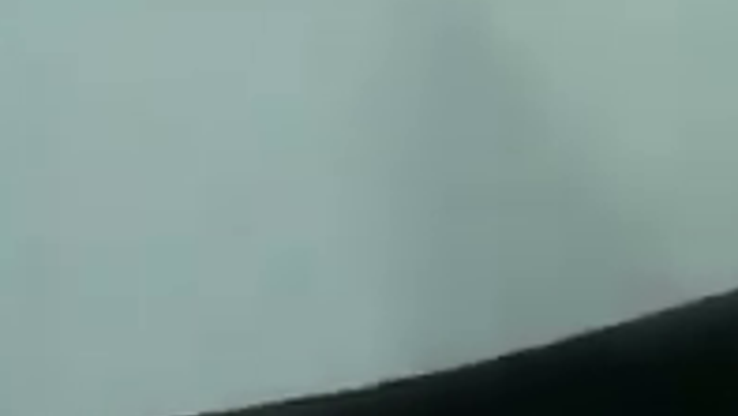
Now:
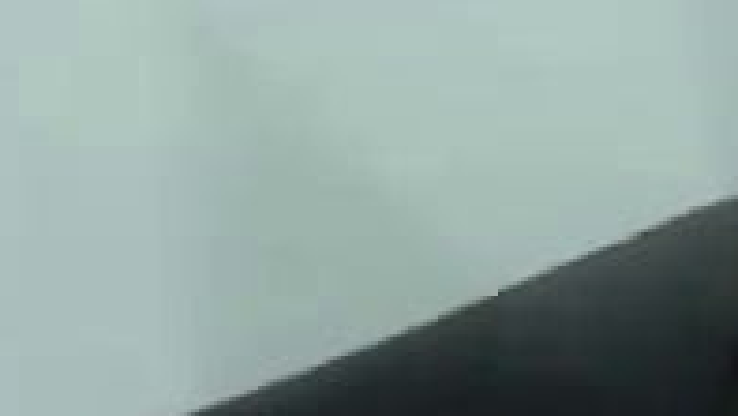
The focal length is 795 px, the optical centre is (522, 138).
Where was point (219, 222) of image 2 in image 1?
[426, 193]
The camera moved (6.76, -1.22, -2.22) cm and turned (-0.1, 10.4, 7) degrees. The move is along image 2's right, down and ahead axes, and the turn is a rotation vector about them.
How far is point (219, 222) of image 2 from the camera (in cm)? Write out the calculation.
In image 1: (426, 193)
Lens distortion: too large to triangulate
Depth by eye ≈ 60.3 cm
